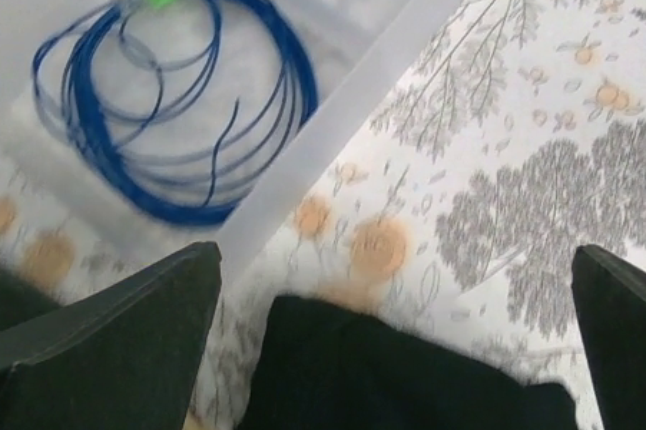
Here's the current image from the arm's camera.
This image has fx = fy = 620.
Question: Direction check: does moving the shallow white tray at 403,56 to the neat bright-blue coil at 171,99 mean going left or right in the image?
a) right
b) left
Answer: b

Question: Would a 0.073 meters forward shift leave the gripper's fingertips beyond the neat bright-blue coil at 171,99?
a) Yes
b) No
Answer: b

